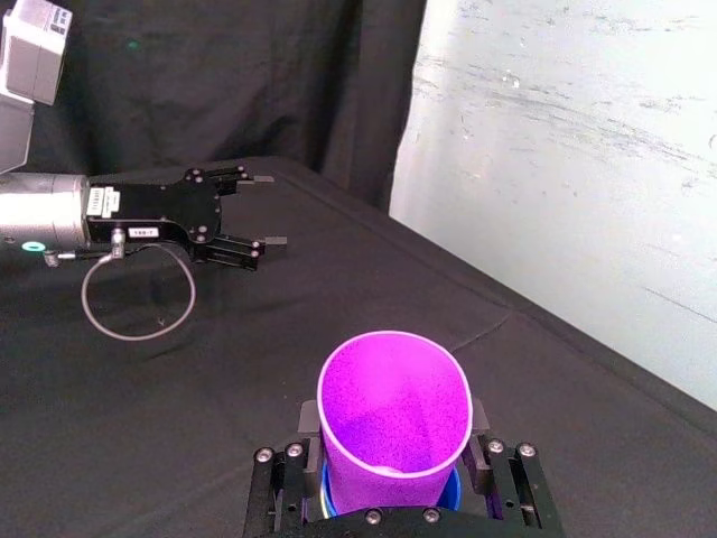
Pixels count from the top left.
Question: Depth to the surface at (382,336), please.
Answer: 18.1 centimeters or so.

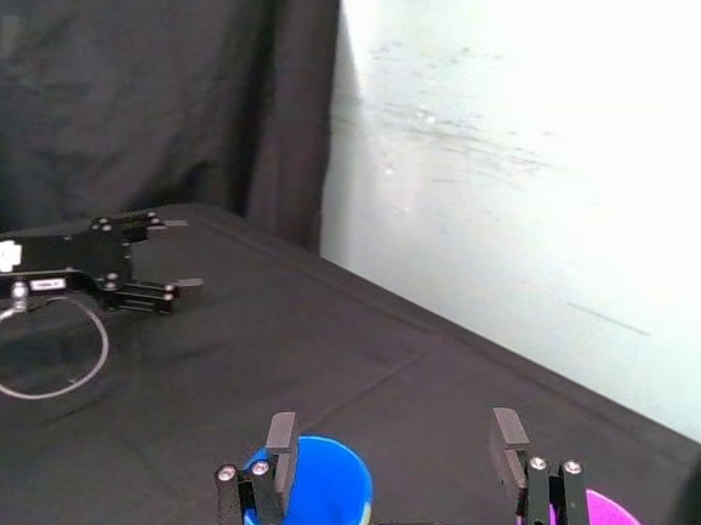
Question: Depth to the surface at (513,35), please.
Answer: 68.9 centimeters or so.

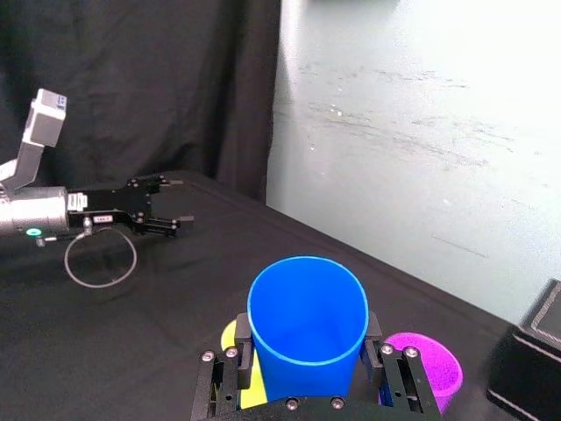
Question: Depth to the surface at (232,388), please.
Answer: 14.1 centimeters or so.

